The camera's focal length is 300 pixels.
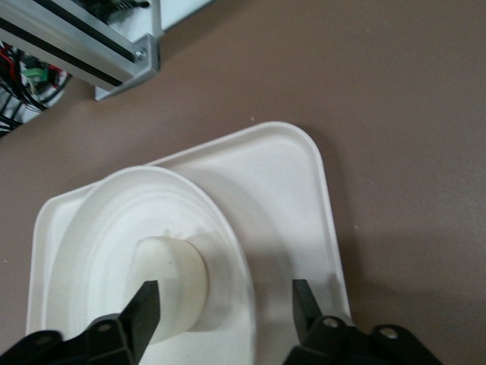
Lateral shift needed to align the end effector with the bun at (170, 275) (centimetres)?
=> Left: 3.3 centimeters
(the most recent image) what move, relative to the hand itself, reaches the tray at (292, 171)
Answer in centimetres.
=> Right: 4.0 centimeters, then up: 6.5 centimeters, then forward: 2.4 centimeters
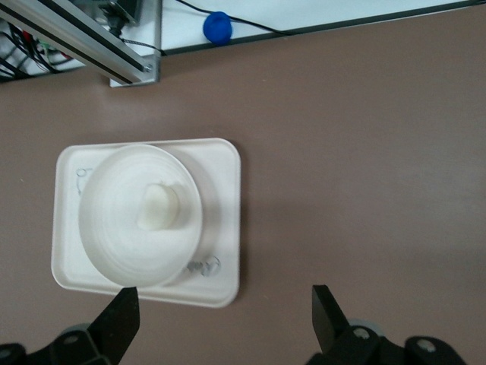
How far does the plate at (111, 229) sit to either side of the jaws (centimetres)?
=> Left: 18.6 centimeters
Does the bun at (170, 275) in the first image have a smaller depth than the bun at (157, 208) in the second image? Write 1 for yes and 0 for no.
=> 1
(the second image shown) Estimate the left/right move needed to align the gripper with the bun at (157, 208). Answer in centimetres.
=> Left: 10.7 centimeters
